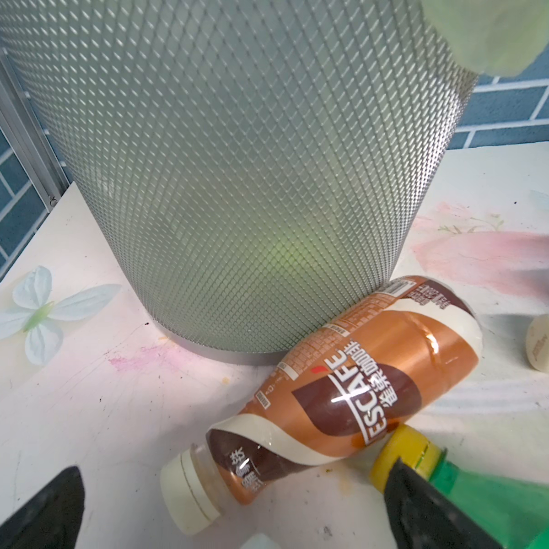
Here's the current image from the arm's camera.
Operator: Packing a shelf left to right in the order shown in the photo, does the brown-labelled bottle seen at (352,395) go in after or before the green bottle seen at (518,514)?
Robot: before
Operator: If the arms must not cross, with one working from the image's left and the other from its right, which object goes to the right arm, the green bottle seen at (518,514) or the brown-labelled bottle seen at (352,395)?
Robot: the green bottle
